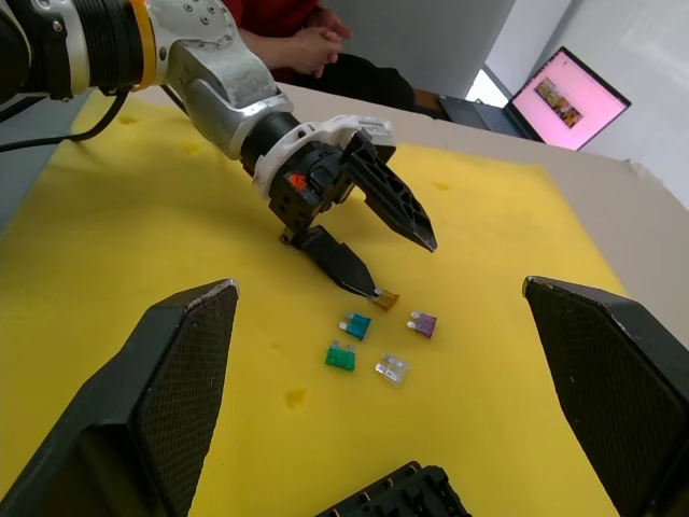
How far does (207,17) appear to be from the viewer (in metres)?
0.266

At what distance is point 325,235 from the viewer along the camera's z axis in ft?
1.046

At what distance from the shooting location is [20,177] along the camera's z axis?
0.295 metres

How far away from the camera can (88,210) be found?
0.950 ft

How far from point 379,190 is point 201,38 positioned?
0.485ft

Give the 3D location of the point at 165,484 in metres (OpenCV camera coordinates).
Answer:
(-0.027, 0.033, 0.064)

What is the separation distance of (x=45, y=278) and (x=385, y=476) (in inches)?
8.72

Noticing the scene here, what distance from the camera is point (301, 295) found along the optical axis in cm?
29.1

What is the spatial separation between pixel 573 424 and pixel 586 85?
130.1cm

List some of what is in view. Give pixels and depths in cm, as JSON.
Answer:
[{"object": "amber fuse", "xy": [388, 301], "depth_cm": 30.4}]

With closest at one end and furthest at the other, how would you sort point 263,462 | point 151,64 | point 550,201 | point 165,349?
point 165,349 < point 263,462 < point 151,64 < point 550,201

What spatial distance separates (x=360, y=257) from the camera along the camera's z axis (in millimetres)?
330

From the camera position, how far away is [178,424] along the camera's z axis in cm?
6.8

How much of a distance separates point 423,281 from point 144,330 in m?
0.278

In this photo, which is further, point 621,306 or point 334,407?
point 334,407

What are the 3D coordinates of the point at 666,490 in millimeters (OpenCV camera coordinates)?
(48, 33, 62)

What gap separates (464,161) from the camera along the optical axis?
0.488m

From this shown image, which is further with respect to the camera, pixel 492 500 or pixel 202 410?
pixel 492 500
